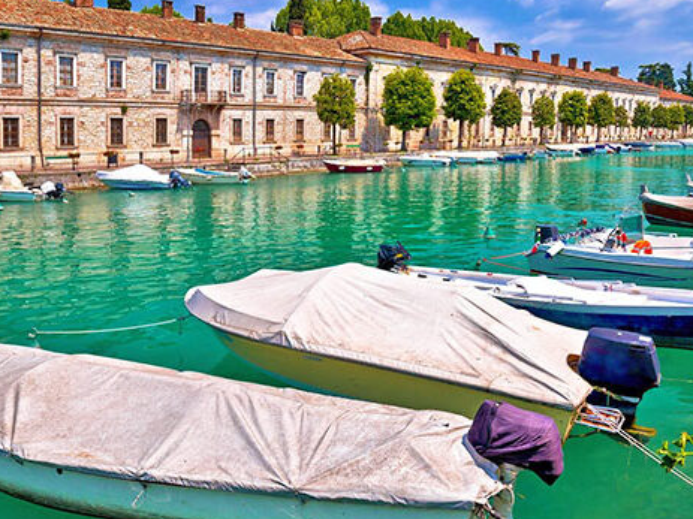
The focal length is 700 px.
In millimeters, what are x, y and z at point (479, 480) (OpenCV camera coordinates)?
(1229, 2039, 6421)

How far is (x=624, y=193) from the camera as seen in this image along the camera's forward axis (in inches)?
1717

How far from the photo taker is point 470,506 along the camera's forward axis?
6.25m

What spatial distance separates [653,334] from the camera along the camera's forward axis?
41.6ft

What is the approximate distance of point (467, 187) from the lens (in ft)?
149

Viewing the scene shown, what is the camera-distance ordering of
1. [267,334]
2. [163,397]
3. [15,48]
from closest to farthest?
1. [163,397]
2. [267,334]
3. [15,48]

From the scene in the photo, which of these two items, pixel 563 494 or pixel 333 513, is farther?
pixel 563 494

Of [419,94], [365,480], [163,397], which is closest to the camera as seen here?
[365,480]

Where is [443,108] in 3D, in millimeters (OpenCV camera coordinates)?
(10476, -16255, 74622)

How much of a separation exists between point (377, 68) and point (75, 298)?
54.7 m

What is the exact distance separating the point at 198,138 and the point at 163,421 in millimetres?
48127

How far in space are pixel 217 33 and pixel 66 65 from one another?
44.3ft

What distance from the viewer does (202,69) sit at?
5250 centimetres

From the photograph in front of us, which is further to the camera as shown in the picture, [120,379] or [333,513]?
[120,379]

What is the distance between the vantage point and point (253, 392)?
8137 millimetres

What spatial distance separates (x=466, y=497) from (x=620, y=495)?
307 centimetres

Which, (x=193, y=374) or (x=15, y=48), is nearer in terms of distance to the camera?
(x=193, y=374)

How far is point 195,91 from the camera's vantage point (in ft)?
172

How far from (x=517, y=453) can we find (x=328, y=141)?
2316 inches

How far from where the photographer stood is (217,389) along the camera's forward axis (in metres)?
8.09

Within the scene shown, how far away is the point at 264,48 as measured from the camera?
55.8 meters

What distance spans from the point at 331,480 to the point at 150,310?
10969 millimetres

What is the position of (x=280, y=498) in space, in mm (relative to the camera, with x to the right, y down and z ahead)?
(-617, 2276, 6794)
